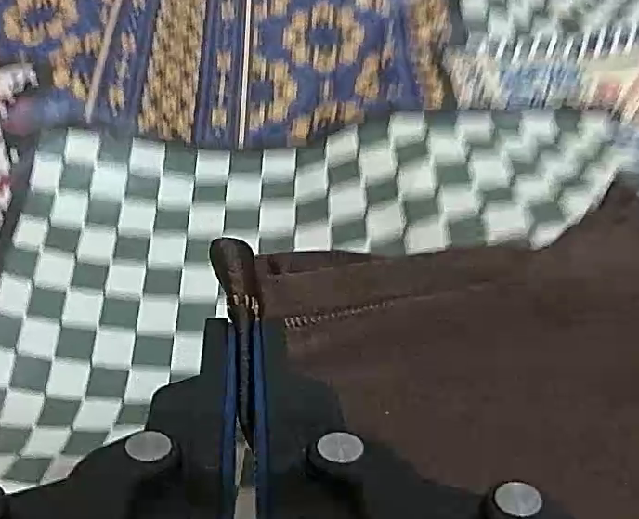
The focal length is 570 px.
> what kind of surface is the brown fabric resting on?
a green and white checkered cloth
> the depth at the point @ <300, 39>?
28.3 cm.
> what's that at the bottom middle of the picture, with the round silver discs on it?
a black gripper
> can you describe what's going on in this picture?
a black gripper with blue-lined jaws is pinching the edge of a dark brown piece of fabric. underneath is a green and white checkered cloth, and a blue and gold patterned textile lies along the top. a bit of other patterned fabric shows in the top right corner.
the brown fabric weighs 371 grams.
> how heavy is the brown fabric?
the brown fabric weighs 371 grams.
